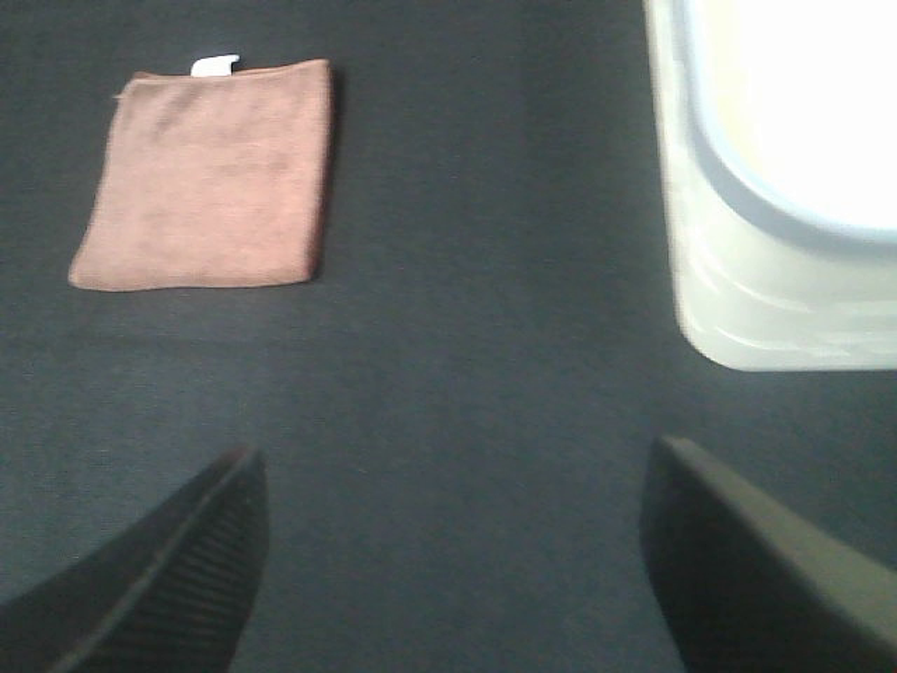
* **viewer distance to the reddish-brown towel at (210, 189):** 49.2 cm
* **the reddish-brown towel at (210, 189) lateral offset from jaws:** left: 15.8 cm
